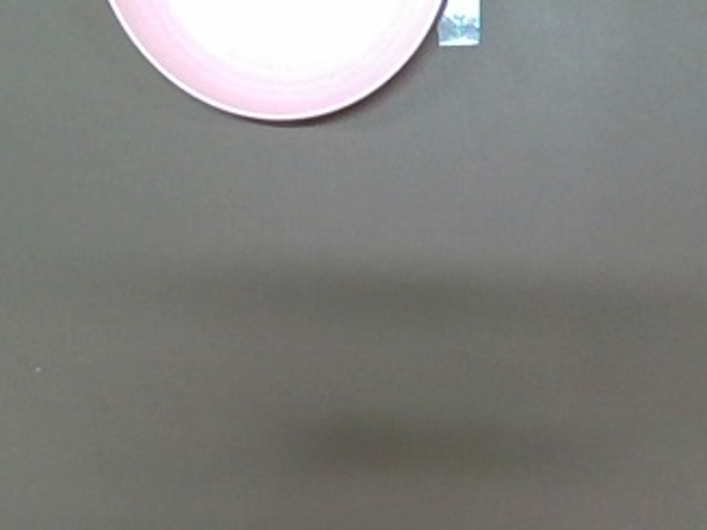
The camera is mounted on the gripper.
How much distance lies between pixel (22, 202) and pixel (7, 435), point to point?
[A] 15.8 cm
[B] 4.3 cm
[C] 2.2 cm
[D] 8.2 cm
A
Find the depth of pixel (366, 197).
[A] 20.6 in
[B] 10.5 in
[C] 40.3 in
A
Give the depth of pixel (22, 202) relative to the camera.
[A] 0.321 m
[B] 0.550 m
B
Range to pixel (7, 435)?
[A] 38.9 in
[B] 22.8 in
B
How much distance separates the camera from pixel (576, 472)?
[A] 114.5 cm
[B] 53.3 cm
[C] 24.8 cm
B
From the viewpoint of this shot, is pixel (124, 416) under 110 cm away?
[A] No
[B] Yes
B
